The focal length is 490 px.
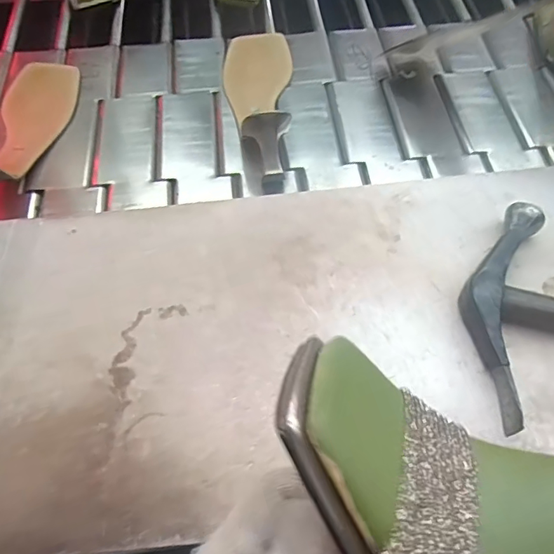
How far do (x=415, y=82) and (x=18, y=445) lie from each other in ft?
1.787

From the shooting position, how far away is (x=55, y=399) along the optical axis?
32.3 centimetres

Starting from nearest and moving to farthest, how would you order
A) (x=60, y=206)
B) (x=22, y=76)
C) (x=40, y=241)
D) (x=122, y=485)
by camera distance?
(x=122, y=485)
(x=40, y=241)
(x=60, y=206)
(x=22, y=76)

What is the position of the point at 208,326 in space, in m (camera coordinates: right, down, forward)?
(-0.049, 0.035, 0.352)

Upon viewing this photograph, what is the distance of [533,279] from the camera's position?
1.220 feet

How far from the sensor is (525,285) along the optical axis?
370mm

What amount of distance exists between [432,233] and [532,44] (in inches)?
15.31

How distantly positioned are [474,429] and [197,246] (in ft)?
0.770

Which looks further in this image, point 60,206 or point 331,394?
point 60,206

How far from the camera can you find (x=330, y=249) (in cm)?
38.2

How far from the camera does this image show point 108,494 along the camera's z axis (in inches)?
11.53

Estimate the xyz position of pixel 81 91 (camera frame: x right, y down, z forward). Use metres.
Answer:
(-0.219, -0.208, 0.552)

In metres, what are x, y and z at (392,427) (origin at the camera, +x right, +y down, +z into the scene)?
(0.043, 0.056, 0.183)

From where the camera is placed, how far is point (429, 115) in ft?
1.914

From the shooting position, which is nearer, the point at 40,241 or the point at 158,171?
the point at 40,241

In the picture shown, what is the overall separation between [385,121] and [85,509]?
453mm

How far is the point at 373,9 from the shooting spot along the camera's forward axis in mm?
1031

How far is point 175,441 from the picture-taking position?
12.41 inches

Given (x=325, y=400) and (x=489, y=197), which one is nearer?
(x=325, y=400)

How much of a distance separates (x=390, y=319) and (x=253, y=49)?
393 mm

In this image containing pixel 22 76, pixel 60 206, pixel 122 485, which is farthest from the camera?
pixel 22 76

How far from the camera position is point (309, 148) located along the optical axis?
511 millimetres

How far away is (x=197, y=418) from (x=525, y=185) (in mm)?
323
